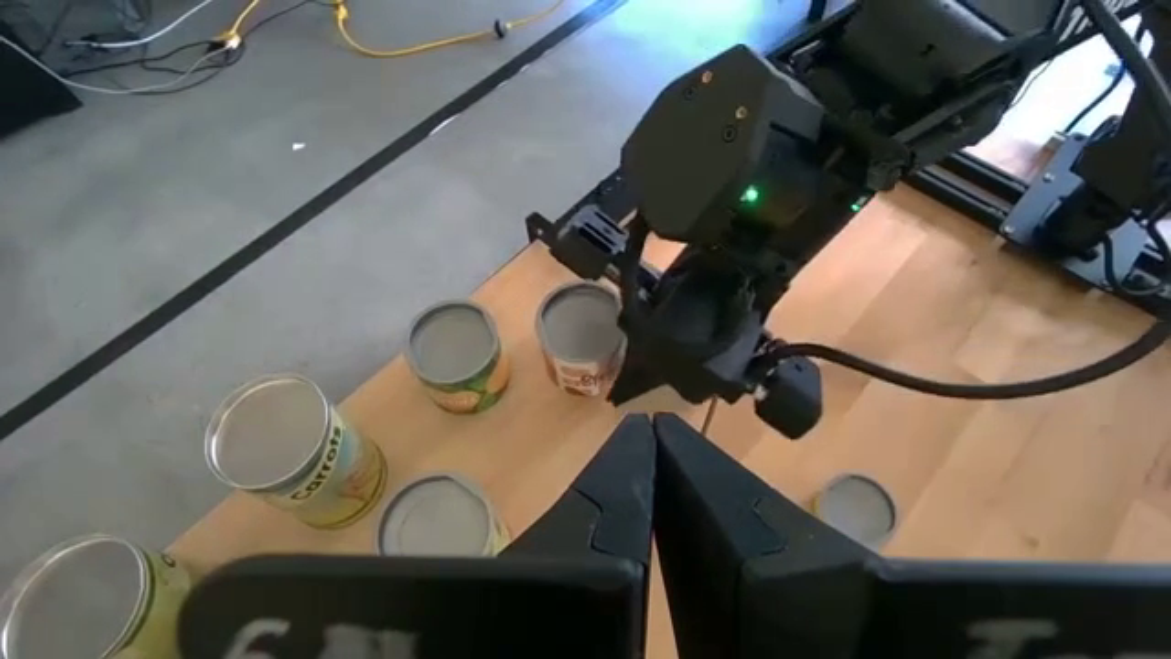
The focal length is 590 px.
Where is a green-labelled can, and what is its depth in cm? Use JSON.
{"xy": [458, 359], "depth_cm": 40.2}
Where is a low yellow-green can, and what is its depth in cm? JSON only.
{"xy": [92, 603], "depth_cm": 29.2}
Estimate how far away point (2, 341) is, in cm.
168.3
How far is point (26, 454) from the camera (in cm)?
150.8
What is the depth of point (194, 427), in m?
1.53
